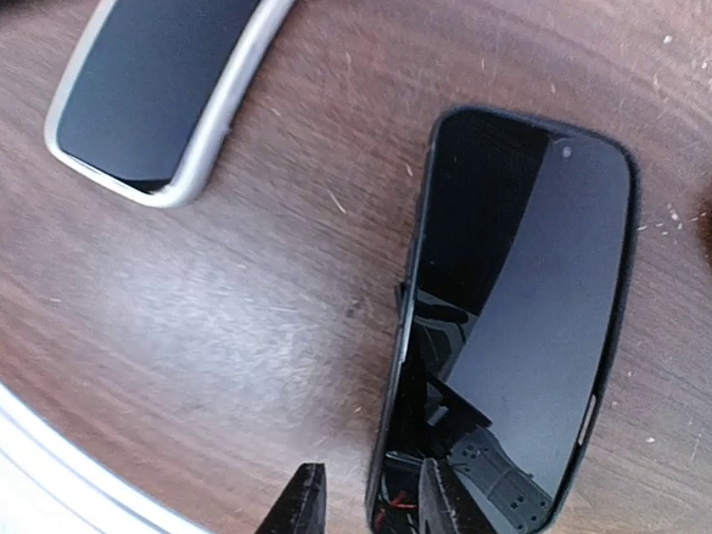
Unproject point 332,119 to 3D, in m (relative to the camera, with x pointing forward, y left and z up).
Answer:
(0.130, 0.008, 0.048)

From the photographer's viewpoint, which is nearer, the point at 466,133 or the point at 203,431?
the point at 466,133

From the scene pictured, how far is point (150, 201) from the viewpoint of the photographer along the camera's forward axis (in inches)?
4.92

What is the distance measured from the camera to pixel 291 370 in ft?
0.45

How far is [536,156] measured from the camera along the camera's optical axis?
0.377 ft

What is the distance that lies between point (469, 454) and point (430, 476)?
48mm

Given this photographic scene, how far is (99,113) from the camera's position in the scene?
12.4cm

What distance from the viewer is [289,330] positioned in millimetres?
136

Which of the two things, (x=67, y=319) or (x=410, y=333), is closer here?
(x=410, y=333)

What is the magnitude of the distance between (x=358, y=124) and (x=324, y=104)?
1.4cm

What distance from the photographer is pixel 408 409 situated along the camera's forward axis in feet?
0.41

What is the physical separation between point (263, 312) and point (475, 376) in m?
0.07

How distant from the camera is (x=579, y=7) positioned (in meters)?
0.12

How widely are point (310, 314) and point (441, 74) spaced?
0.09 m

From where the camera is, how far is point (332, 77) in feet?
0.42

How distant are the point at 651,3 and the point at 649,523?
23.5cm

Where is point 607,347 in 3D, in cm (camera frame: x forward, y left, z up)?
(12.0, -8.5, -2.7)

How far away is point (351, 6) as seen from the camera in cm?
12.7

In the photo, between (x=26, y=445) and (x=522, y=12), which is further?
(x=26, y=445)

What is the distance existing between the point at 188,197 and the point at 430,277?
0.08 metres

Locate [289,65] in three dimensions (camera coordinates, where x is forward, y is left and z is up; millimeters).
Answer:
(130, 23, 69)
